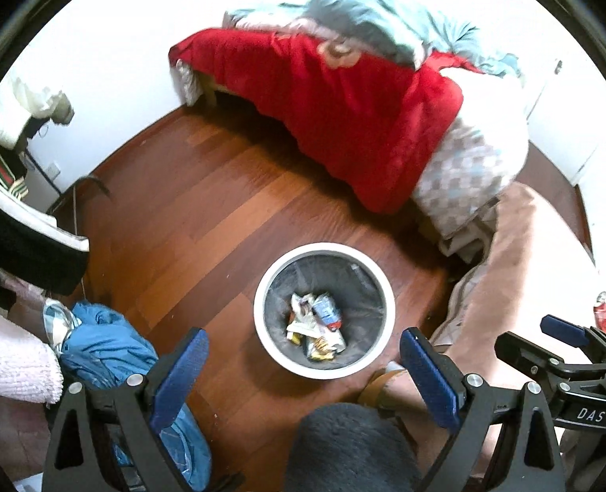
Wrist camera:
Question: Which is nearer to the camera, would you say: point <133, 152> or point <253, 342>? Return JSON.
Answer: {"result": "point <253, 342>"}

Question: I'm wondering how far point <133, 152> is from point <386, 204>. [mm] No need to be exact. Return JSON.
Answer: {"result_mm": 1336}

Question: Let me check the distance from point <442, 408> to point <253, 342>. [mm] No need to be exact. Return JSON.
Answer: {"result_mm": 648}

Question: the depth at point <326, 390>? [mm] No need to be exact. Return JSON.
Answer: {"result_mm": 580}

